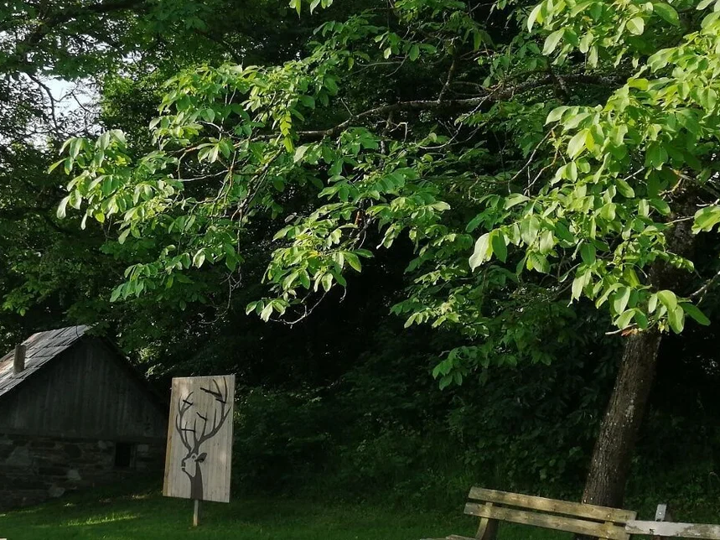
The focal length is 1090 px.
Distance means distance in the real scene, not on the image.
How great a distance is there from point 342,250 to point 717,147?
7.32 ft

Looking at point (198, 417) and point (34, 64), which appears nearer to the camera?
point (34, 64)

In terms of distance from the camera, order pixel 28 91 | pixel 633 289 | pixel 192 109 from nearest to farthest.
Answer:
pixel 633 289 < pixel 192 109 < pixel 28 91

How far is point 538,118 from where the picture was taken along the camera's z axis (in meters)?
8.18

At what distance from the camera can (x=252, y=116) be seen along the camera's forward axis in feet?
32.0

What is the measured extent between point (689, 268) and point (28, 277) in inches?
343

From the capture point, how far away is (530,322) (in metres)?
8.36

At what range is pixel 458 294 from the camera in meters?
8.69

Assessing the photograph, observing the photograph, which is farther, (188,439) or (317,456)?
(317,456)

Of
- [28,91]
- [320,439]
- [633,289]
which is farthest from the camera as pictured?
[320,439]

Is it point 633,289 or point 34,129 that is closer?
point 633,289

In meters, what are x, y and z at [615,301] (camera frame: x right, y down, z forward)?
(1.01, 0.13, 4.50)

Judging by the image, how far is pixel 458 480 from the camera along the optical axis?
47.4 ft

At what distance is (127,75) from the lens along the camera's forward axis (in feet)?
54.0

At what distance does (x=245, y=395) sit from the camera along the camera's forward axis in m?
19.0

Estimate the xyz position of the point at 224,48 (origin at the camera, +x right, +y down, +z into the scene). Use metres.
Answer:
(-1.62, -2.66, 12.96)

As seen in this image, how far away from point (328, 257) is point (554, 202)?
1586mm

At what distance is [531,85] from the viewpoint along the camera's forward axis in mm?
8193

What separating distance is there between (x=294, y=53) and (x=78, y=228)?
3.89 metres

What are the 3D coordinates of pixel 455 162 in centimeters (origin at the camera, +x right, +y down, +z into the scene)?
(75, -86, 885)

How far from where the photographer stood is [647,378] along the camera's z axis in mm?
9211

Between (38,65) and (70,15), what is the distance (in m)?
0.88

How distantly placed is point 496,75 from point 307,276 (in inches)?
132
